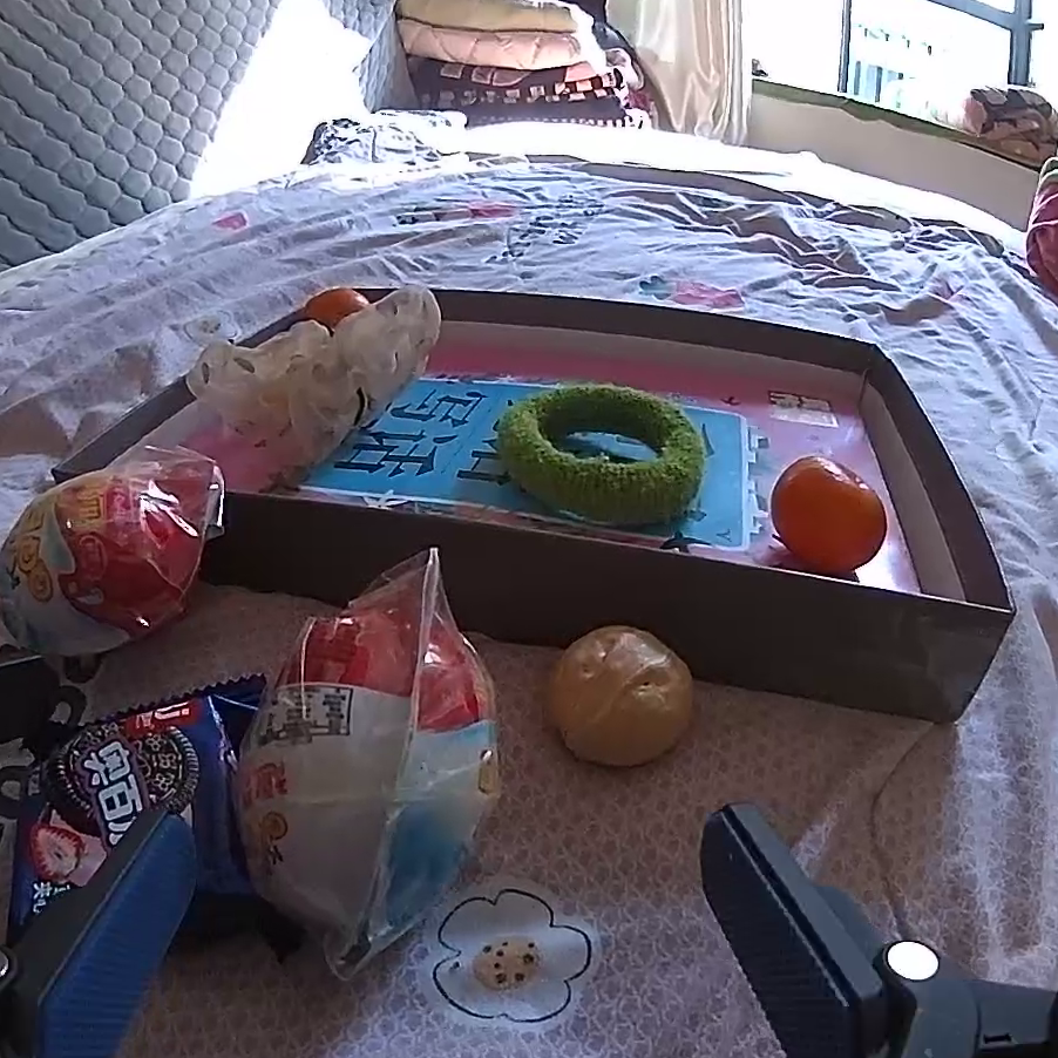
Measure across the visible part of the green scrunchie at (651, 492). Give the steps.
Actual size: about 7.0 cm
Opposite edges: (500, 455), (705, 455)
Apparent size = 705 - 500 = 205 px
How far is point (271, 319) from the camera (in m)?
0.424
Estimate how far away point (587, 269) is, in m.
0.479
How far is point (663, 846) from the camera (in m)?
0.148
